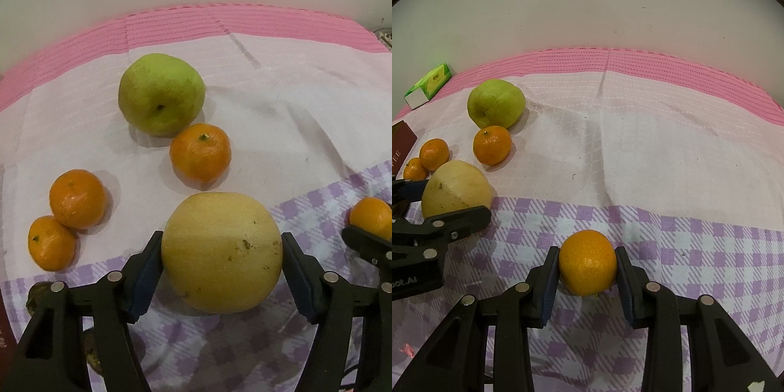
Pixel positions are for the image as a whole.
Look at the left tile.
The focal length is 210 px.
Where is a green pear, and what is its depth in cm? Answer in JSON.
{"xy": [160, 95], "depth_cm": 11.9}
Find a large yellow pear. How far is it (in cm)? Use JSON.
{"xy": [221, 252], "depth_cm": 8.6}
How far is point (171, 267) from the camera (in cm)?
9.2
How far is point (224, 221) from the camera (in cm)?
9.4
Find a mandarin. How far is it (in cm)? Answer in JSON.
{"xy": [200, 152], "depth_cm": 12.4}
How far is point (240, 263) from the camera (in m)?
0.085
